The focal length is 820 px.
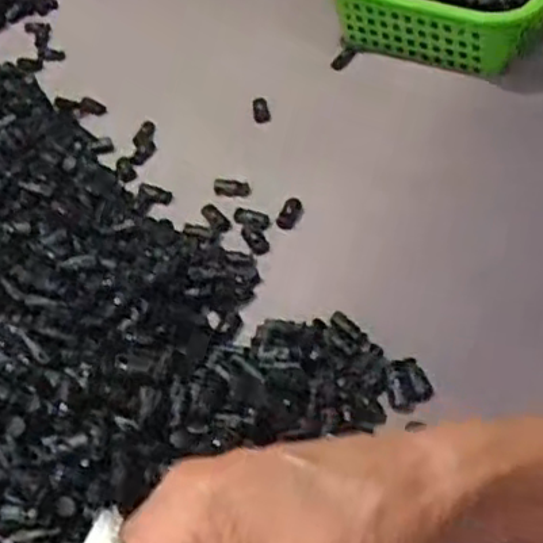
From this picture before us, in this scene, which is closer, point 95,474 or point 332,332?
point 95,474

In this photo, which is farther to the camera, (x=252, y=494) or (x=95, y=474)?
(x=95, y=474)

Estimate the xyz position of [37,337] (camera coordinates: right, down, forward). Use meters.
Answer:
(-0.144, 0.041, 0.509)

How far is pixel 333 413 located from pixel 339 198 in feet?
0.759

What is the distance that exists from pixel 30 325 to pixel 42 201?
125 mm

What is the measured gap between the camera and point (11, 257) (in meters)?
0.576

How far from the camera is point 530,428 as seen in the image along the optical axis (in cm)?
26.5

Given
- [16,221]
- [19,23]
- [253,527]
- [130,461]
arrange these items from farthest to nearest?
1. [19,23]
2. [16,221]
3. [130,461]
4. [253,527]

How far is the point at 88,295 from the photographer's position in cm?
52.2

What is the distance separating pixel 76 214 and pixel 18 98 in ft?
0.694

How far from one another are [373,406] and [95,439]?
0.158 m

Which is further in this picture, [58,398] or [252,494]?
[58,398]

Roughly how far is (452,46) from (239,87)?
0.903 ft

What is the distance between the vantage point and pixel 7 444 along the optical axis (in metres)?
0.466

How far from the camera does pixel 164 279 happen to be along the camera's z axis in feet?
1.797

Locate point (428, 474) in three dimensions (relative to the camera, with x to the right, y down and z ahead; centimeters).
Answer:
(4.7, 6.0, 24.3)

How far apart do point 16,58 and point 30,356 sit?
452mm

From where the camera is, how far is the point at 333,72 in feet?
2.497

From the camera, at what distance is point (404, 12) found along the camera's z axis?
2.334 feet

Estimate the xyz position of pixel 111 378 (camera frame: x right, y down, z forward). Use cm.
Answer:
(-9.2, 6.1, 47.7)

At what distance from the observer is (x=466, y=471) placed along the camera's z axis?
0.246 metres

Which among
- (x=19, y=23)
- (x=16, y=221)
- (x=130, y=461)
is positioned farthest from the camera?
(x=19, y=23)

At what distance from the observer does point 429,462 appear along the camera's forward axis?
24.6cm
